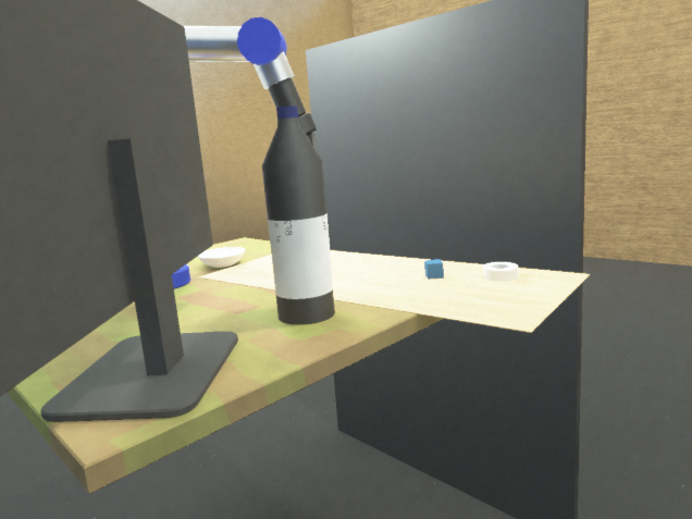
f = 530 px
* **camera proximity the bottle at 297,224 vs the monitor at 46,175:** The monitor.
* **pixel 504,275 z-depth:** 902 millimeters.
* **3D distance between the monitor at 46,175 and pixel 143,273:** 167 millimeters.
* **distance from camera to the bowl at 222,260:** 1136 millimeters.
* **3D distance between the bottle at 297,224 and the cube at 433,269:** 313 millimeters.
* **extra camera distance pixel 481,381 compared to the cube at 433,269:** 471 millimeters.
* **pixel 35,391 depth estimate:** 615 millimeters.
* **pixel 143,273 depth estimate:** 582 millimeters.
